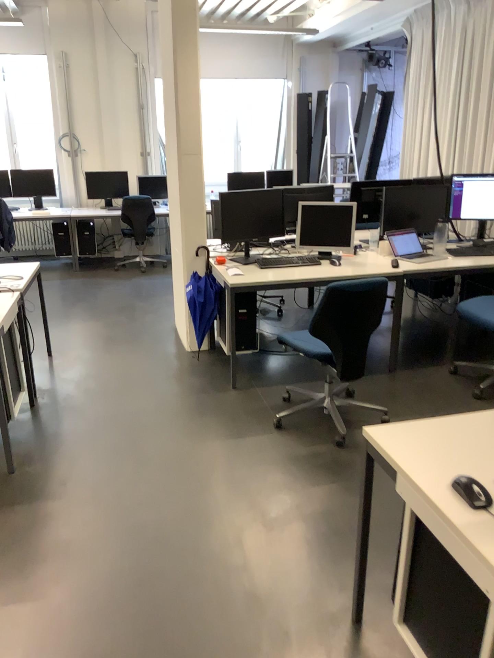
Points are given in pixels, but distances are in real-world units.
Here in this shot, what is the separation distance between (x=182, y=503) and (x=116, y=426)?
858mm

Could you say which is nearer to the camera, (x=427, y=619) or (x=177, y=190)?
(x=427, y=619)

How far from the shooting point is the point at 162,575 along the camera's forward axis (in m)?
2.05

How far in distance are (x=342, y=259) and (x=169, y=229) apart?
1297 millimetres

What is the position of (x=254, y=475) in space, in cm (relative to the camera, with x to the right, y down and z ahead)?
(4, 75, 268)

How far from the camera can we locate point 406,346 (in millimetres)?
4270

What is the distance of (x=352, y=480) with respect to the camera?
263 cm

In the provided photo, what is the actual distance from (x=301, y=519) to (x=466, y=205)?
314 cm

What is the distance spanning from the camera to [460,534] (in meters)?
1.21

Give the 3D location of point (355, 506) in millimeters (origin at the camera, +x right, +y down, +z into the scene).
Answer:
(488, 827, 2445)

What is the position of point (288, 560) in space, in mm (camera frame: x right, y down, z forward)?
(164, 926, 2119)

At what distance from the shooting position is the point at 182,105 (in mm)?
3750

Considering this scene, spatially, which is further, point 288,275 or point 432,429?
point 288,275

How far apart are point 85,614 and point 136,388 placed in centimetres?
187

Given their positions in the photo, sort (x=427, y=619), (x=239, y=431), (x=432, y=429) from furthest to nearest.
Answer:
1. (x=239, y=431)
2. (x=432, y=429)
3. (x=427, y=619)

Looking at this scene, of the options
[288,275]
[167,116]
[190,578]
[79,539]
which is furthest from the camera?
[167,116]

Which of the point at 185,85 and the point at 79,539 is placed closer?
the point at 79,539

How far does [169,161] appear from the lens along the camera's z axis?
12.7ft

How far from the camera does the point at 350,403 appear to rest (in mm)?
3398

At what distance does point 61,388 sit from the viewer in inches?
144

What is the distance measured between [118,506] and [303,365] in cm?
185

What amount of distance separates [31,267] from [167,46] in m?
1.77

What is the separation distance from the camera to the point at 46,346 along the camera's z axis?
427cm
